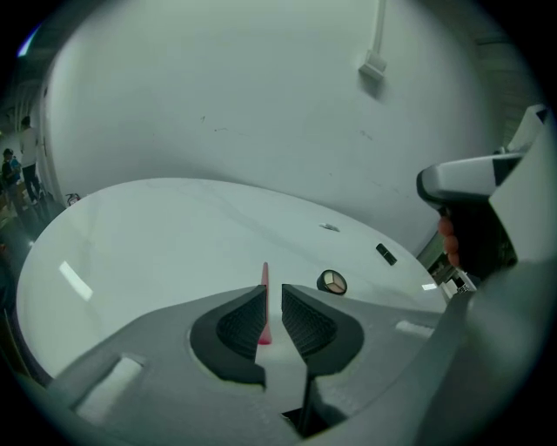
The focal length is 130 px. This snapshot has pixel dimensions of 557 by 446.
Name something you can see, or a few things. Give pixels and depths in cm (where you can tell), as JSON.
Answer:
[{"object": "pale wall", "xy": [262, 88]}, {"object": "stick", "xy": [265, 275], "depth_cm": 19.5}]

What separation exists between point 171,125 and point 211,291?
0.62 meters

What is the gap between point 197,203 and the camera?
12.31 inches

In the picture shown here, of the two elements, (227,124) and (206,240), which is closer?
(206,240)

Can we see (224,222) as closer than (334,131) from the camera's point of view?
Yes

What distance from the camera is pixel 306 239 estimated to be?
30.5 cm

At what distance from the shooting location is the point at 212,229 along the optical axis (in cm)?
25.2

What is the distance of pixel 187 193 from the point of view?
0.34 meters

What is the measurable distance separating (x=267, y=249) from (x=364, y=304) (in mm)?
195

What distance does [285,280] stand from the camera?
0.20 metres

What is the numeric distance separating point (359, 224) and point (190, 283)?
565mm

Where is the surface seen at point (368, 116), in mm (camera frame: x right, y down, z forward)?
(340, -388, 349)

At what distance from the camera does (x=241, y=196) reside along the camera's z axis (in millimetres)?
406

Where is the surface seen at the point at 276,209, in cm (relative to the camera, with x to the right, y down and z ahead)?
(-0.1, -3.5, 39.4)

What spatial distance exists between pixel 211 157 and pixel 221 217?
0.31 metres

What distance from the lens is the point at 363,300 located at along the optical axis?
193 millimetres

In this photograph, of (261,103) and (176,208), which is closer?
(176,208)

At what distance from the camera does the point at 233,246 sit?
23.1 centimetres
